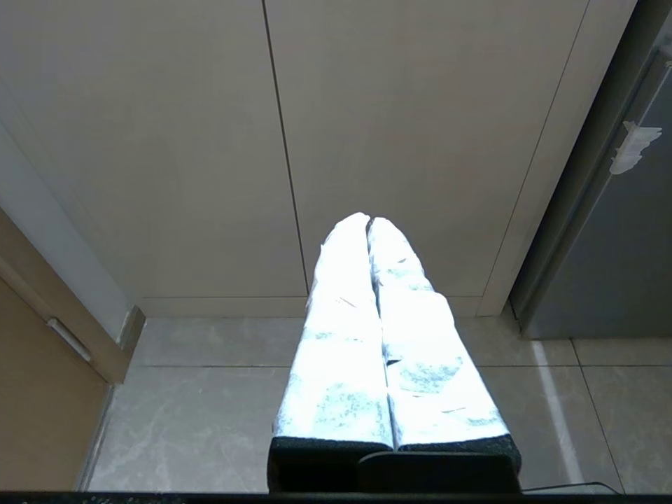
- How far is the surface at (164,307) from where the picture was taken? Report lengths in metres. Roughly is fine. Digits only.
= 1.31
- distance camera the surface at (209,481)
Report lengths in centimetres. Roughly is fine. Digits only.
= 104
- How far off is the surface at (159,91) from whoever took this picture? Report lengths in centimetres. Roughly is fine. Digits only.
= 77
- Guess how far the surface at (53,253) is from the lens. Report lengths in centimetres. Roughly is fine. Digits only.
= 96
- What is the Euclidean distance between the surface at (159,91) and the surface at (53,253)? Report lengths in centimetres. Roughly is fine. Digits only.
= 45
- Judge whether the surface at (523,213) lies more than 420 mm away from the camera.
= Yep
